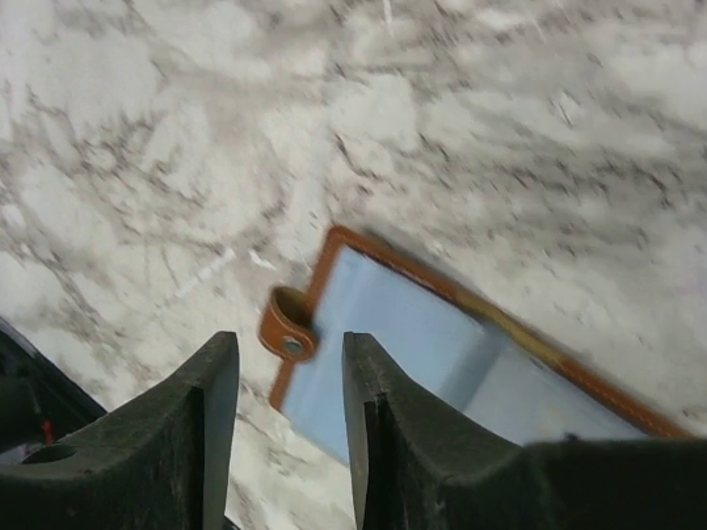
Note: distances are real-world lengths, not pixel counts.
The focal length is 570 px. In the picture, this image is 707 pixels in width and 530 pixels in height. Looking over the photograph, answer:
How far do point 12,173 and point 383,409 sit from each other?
44.3 centimetres

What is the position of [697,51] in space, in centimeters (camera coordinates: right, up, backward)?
(9.4, 5.9, -16.2)

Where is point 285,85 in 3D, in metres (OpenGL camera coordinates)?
(-0.030, 0.079, -0.250)

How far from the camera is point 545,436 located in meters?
0.200

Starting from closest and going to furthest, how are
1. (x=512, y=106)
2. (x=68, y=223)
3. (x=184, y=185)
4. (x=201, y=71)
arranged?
1. (x=512, y=106)
2. (x=201, y=71)
3. (x=184, y=185)
4. (x=68, y=223)

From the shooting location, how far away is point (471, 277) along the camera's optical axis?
0.710 ft

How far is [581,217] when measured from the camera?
0.618 ft

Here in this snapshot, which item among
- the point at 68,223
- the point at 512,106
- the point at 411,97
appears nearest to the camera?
the point at 512,106

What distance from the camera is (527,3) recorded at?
0.606 feet

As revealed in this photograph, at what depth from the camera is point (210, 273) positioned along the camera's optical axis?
1.008 ft

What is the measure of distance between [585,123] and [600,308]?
2.35 inches

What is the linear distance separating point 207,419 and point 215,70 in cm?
21.6

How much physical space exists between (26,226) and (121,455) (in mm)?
435

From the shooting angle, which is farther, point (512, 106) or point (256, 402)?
point (256, 402)

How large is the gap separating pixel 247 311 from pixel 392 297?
10.5 centimetres

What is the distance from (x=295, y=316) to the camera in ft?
0.806

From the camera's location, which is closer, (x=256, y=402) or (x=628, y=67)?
(x=628, y=67)

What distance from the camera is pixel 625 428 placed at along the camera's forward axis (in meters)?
0.184

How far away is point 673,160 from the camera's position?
6.71 inches

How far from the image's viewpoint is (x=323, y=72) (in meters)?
0.237

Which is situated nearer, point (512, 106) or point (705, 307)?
point (705, 307)

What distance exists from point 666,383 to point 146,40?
288 mm

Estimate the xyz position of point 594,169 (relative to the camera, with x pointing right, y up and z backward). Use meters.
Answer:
(0.075, 0.030, -0.183)
